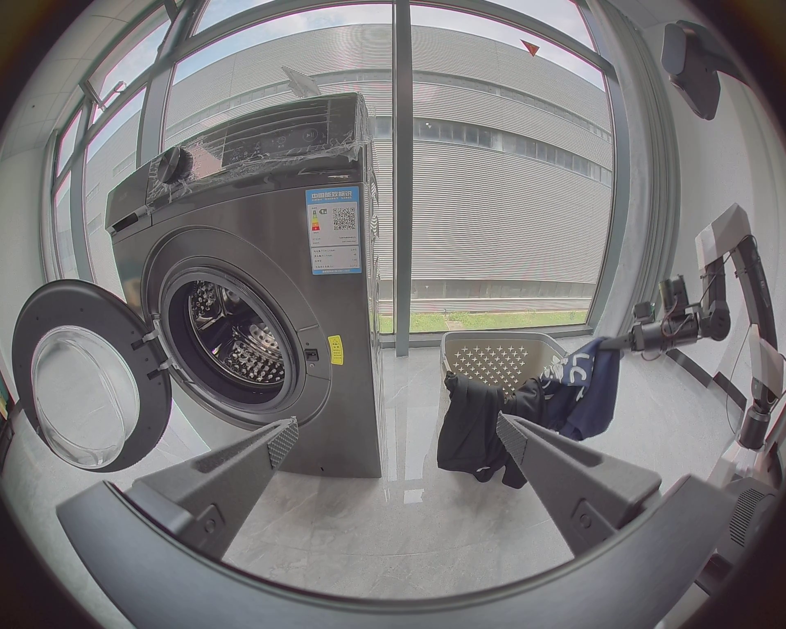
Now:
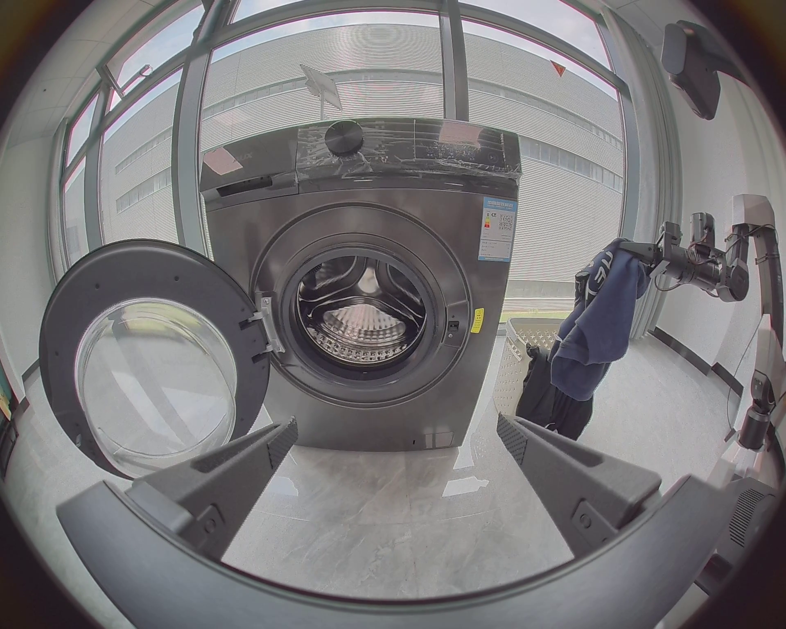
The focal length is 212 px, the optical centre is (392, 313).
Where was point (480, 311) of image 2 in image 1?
[336, 339]
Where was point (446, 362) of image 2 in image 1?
[319, 393]
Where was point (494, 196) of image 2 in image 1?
[321, 186]
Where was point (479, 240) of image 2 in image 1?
[310, 250]
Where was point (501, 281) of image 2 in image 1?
[360, 298]
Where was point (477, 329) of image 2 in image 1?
[339, 360]
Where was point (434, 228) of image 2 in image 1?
[255, 242]
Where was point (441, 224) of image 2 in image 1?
[261, 236]
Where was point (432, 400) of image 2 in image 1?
[321, 431]
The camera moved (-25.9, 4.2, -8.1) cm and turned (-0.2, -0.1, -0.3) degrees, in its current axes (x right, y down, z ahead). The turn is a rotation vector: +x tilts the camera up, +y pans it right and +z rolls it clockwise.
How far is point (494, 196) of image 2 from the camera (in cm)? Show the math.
Same point in image 1: (321, 186)
Lens distortion: too large to triangulate
Estimated depth ≈ 31.0 cm
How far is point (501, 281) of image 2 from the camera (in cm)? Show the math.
Same point in image 1: (360, 298)
Lens distortion: too large to triangulate
Estimated depth ≈ 37.6 cm
